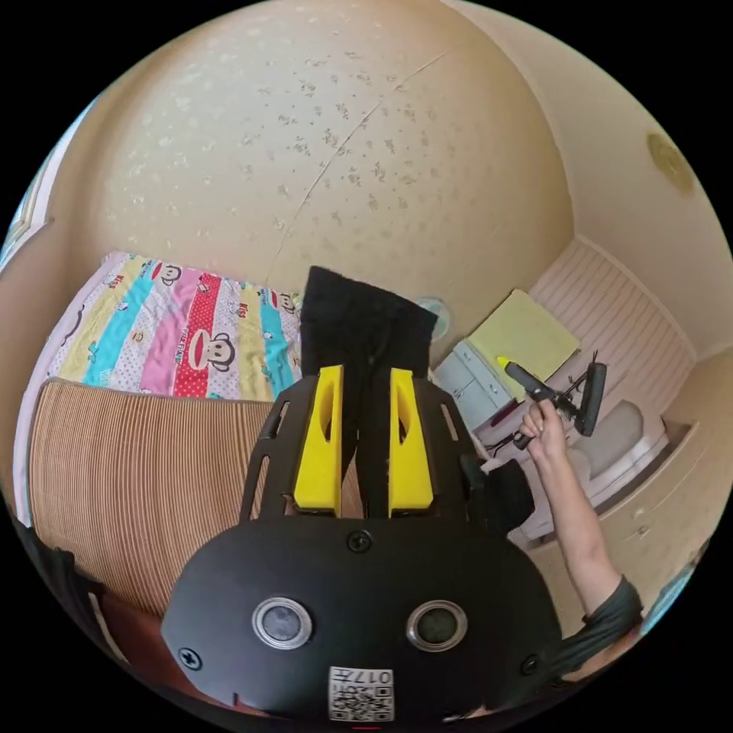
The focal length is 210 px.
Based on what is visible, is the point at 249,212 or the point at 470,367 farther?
the point at 470,367

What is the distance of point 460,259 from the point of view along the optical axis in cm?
164.6

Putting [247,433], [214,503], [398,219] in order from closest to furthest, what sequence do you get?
[214,503] < [247,433] < [398,219]

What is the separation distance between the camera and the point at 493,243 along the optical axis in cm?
160.7

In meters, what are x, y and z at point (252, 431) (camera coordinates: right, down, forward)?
(-0.377, 0.184, 0.623)

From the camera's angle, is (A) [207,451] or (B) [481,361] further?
(B) [481,361]

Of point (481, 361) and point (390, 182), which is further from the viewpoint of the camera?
point (481, 361)

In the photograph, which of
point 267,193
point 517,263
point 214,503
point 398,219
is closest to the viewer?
point 214,503

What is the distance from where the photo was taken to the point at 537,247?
5.967 ft

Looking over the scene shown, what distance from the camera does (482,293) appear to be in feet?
6.92

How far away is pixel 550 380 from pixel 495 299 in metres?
1.20

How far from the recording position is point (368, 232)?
121.1cm

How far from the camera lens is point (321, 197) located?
94.1cm

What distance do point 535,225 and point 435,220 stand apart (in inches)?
55.33

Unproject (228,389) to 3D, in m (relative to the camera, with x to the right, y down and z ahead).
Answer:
(-0.493, 0.053, 0.663)

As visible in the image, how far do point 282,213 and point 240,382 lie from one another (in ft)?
3.07

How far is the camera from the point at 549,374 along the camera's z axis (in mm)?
1904

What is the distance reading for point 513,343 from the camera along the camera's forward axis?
7.284 feet

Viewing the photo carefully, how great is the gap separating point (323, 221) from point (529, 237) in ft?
7.13

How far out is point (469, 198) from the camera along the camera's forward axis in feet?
3.91

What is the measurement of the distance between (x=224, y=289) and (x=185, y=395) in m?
0.71

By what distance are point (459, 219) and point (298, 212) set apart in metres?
1.19

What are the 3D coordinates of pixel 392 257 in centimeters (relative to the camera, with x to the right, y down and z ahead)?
(16.5, -83.6, 141.9)
